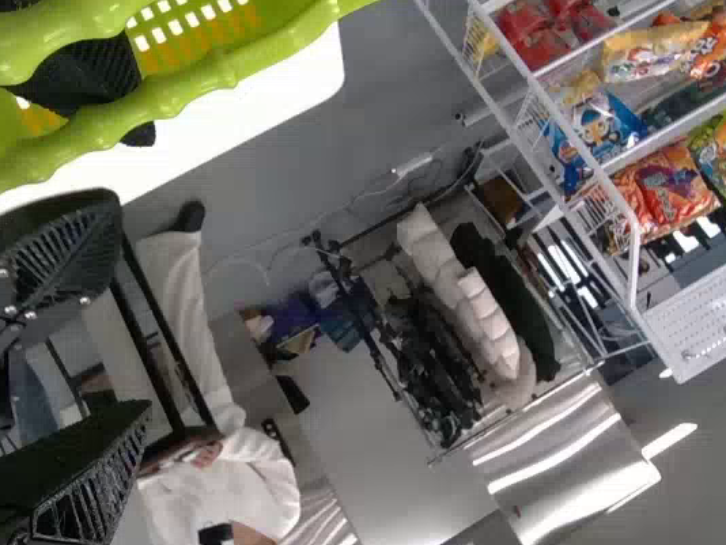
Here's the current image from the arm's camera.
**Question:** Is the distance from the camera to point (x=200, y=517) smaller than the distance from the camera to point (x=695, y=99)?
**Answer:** no

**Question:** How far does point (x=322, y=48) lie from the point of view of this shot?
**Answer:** 0.71 meters

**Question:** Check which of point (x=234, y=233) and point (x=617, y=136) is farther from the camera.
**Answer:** point (x=234, y=233)

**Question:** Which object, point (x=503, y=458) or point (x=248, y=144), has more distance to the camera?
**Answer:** point (x=503, y=458)

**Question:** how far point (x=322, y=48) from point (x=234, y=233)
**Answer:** 2.14 meters

